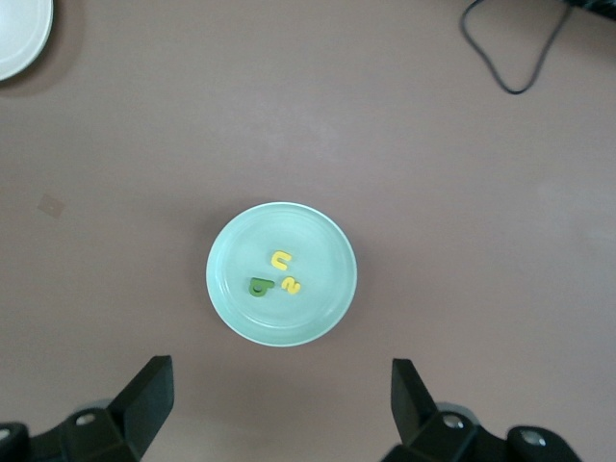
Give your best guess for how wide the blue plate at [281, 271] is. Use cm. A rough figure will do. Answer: That'd be about 20 cm.
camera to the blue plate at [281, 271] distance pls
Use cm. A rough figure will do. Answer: Estimated at 51 cm.
